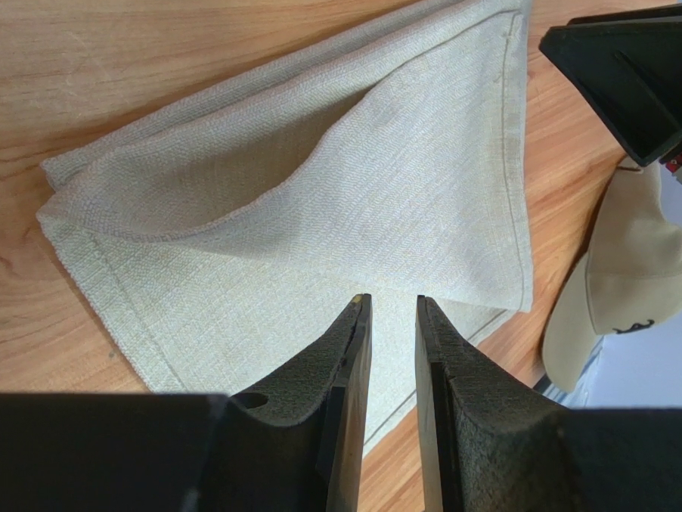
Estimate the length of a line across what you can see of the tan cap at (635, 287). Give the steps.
True span: about 11.7 cm
Opposite edges: (577, 262), (681, 308)
Span in the image = sqrt((681 - 577)^2 + (308 - 262)^2) = 114 px
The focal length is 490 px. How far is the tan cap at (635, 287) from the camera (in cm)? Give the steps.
Distance = focal length * true span / span in the image = 490 * 11.7 / 114 = 50.3 cm
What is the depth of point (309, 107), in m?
0.188
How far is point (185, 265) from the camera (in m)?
0.175
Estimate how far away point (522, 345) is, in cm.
49.3
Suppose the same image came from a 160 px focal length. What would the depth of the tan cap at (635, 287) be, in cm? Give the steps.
Distance = focal length * true span / span in the image = 160 * 11.7 / 114 = 16.4 cm
